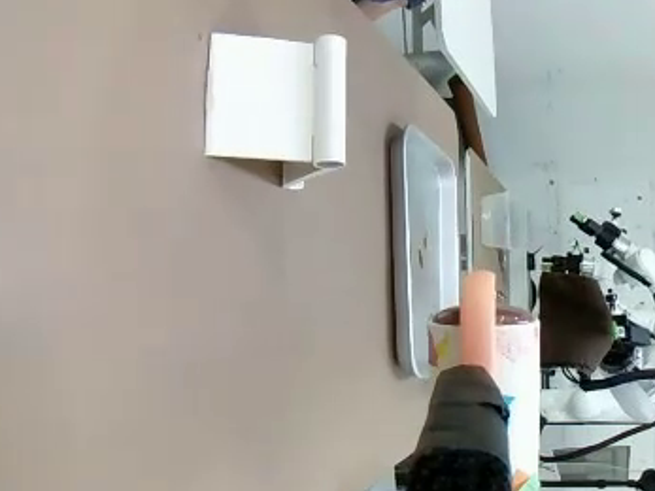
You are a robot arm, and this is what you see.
Between the spot at pixel (184, 131) and the spot at pixel (85, 333), the greater distance from the camera belongs to the spot at pixel (184, 131).
The spot at pixel (527, 131) is at a depth of 400 cm.
The segment joining the spot at pixel (474, 229) and the spot at pixel (184, 131) has a length of 197 cm.
In the depth comparison of the spot at pixel (340, 420) and the spot at pixel (93, 323), the closer one is the spot at pixel (93, 323).
